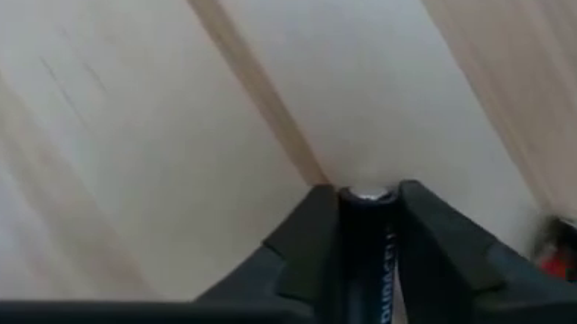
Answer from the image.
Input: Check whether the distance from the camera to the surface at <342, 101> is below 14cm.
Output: yep
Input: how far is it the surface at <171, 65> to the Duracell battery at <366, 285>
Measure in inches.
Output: 2.4in
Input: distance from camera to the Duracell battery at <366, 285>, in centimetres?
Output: 9.7cm
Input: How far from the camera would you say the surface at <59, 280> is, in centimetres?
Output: 11.7cm
